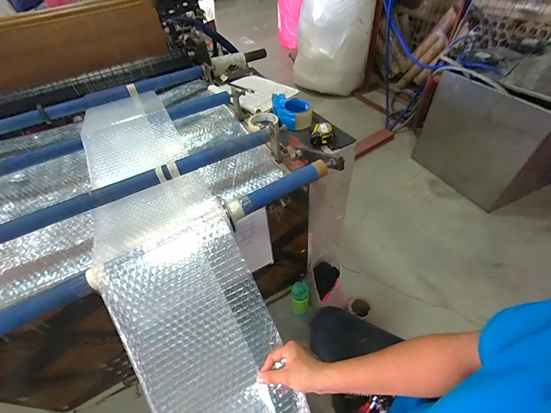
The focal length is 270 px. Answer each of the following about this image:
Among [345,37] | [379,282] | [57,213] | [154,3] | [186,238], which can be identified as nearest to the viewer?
[186,238]

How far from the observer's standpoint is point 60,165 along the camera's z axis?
82.0 cm

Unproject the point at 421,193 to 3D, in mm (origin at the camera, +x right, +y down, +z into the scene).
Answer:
(831, -75, 1532)

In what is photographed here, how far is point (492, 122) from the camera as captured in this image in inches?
49.09

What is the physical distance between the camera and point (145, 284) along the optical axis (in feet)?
1.455

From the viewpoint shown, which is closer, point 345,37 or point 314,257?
point 314,257

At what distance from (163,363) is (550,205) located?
73.67 inches

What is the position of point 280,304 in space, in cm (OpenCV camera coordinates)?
(2.0, 40.8, 112.4)

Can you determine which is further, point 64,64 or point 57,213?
point 64,64

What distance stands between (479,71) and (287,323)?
4.888 feet

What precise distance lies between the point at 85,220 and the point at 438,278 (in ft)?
4.473

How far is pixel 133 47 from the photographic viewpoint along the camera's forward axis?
1.046 metres

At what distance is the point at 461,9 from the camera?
1.709 meters

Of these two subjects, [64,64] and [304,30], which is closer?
[64,64]

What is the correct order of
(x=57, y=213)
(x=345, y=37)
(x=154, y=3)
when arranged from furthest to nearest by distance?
(x=345, y=37)
(x=154, y=3)
(x=57, y=213)

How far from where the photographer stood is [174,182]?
61.2cm

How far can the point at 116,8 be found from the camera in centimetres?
97.2

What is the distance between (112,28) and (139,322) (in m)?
1.095

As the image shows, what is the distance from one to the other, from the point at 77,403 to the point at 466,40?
2.423 m

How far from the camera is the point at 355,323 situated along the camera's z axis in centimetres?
61.8

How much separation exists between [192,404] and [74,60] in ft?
4.099

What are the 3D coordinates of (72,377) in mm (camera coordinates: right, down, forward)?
(-609, 513, 809)

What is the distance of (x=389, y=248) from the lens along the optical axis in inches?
52.68
